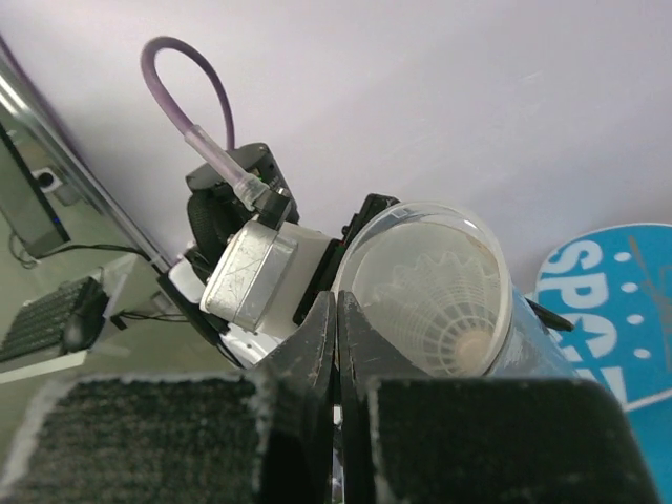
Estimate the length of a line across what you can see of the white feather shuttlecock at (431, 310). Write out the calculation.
Physical size ≈ 4.1 cm
Endpoints: (371, 300), (494, 322)
Size in the image = √((494 - 371)² + (322 - 300)²) = 125 px
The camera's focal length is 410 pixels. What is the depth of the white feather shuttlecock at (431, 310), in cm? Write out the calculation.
Distance = focal length × physical size / size in the image = 410 × 4.1 / 125 = 13.4 cm
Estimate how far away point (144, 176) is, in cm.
69.0
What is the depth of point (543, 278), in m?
0.710
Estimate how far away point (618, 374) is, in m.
0.510
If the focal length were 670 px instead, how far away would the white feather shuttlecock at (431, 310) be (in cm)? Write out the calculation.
Distance = focal length × physical size / size in the image = 670 × 4.1 / 125 = 22.0 cm
